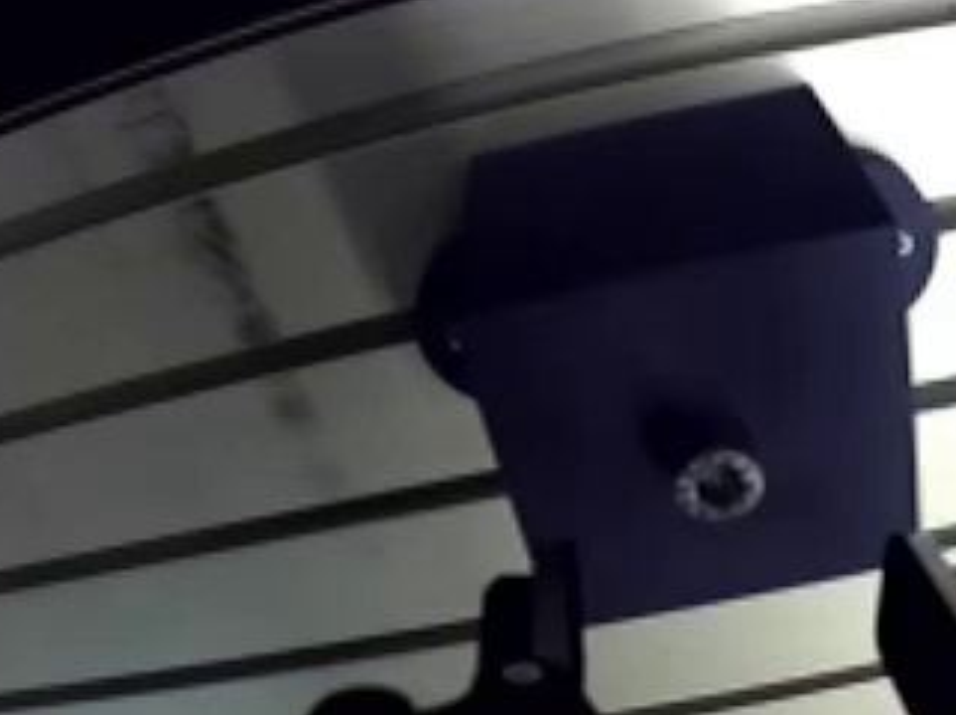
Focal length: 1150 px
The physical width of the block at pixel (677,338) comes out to 3 inches.
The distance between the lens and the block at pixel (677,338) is 7 inches.
